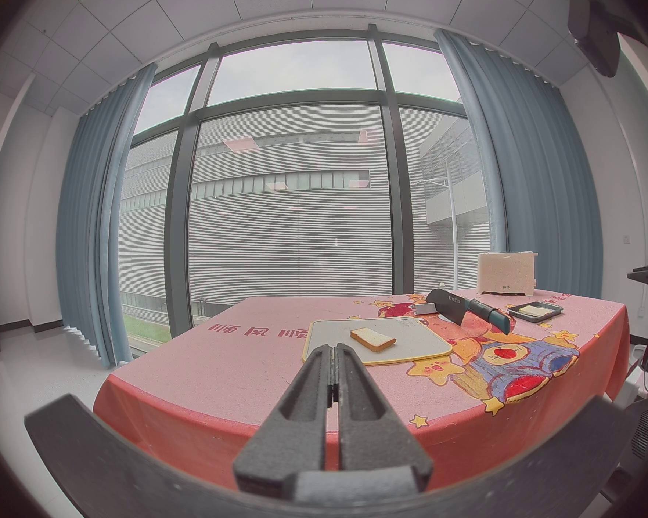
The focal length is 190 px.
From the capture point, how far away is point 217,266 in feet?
3.91

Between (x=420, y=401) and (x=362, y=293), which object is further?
(x=362, y=293)

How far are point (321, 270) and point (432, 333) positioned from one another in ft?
2.78

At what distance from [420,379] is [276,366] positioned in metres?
0.21

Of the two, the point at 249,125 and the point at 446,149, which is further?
the point at 249,125

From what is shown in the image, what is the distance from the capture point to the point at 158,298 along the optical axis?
1177 mm

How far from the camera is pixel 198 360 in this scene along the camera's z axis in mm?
266

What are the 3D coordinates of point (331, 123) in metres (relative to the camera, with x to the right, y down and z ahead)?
(0.047, -0.912, 1.117)

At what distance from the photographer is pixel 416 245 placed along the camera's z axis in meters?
1.07

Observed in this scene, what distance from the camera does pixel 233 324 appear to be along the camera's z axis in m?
0.44

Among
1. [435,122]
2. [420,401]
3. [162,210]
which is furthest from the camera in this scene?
[162,210]

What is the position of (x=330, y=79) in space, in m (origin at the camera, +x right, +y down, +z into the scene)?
(0.042, -1.334, 1.093)

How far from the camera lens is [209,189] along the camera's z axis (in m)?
1.17

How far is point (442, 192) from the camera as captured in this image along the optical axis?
1.06 m

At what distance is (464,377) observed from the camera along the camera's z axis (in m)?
0.20

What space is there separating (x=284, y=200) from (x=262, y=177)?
227mm

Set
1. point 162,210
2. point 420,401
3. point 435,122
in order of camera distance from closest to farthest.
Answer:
point 420,401 → point 435,122 → point 162,210

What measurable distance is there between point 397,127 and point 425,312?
1077 mm

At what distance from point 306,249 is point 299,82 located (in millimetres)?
1271

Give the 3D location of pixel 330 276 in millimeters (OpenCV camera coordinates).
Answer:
(39, 108, 1159)

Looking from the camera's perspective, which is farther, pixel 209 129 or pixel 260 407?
pixel 209 129

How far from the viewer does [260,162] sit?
114.7cm

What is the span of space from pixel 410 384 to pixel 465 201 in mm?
1277
